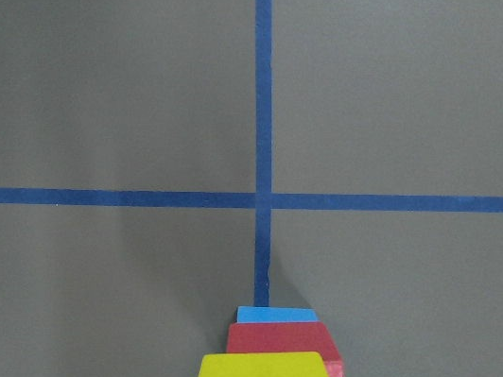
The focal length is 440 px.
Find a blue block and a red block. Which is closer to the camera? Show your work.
Blue block: pixel (249, 315), depth ≈ 27.4 cm
Red block: pixel (282, 336), depth ≈ 22.3 cm
Depths: 22.3 < 27.4
Closer: red block
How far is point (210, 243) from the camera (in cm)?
28.3
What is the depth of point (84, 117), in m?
0.276
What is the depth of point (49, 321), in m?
0.289
